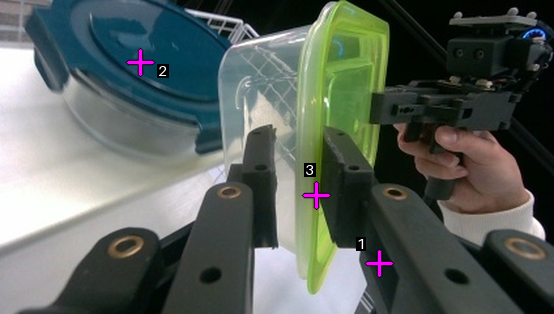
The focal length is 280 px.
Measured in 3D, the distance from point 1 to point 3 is 0.037 meters.
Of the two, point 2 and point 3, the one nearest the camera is point 3.
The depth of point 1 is 0.075 meters.
